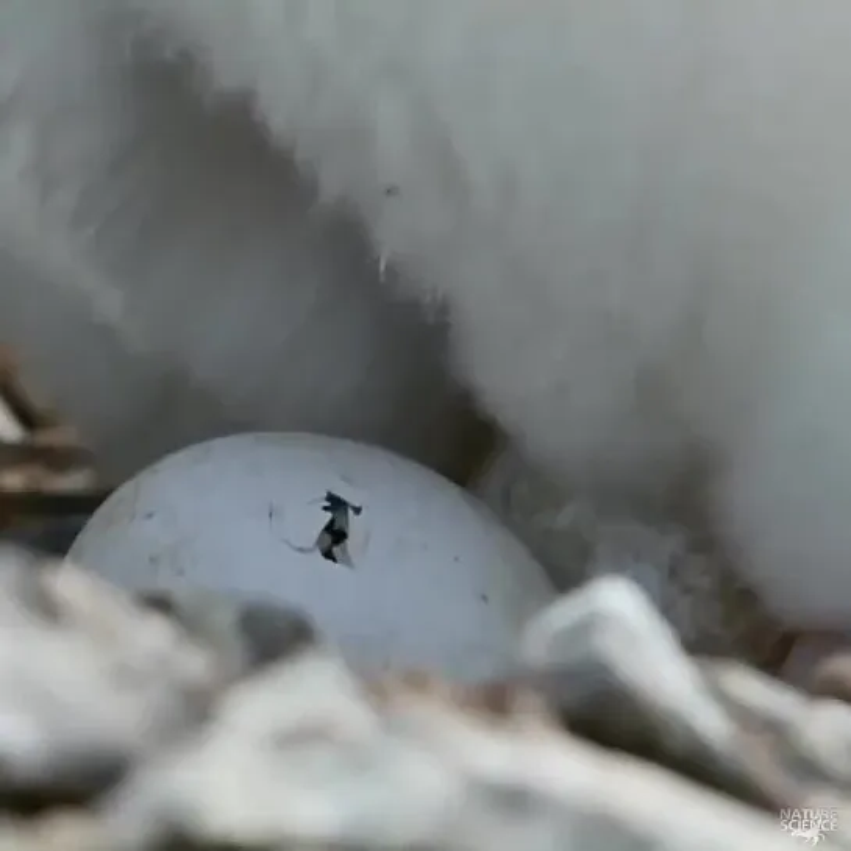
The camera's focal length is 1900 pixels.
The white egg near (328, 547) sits 0.260 m from the camera.
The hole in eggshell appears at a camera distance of 0.263 m.
